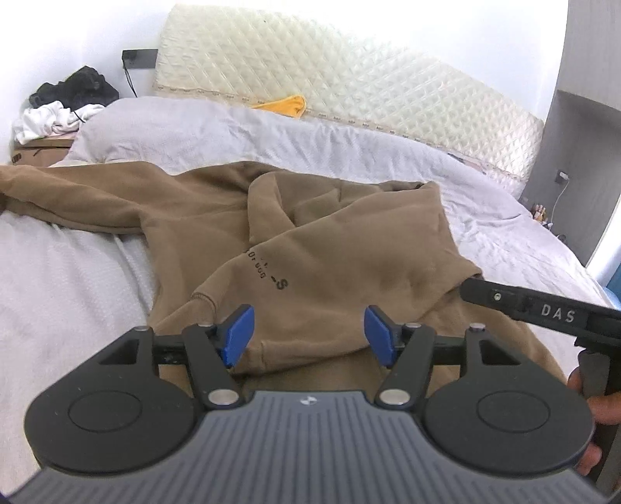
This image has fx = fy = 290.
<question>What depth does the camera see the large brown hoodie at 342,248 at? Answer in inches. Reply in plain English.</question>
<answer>Somewhere near 13.8 inches.</answer>
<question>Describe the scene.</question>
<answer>A brown garment lies loosely spread on a bed with pale grey-white bedding and a quilted cream headboard. A black gripper with blue-tipped fingers is in the foreground, and a hand holds its handle on the right. A small yellow item lies near the headboard, and dark and white fabric is piled at the left.</answer>
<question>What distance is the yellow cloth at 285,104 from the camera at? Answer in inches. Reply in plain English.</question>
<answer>I'd estimate 35.8 inches.</answer>
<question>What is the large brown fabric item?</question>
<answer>A hoodie or sweatshirt</answer>
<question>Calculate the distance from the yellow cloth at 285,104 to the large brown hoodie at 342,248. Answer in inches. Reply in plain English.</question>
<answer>Straight line: 29.6 inches.</answer>
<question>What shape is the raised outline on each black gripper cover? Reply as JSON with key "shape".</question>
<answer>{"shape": "oval"}</answer>
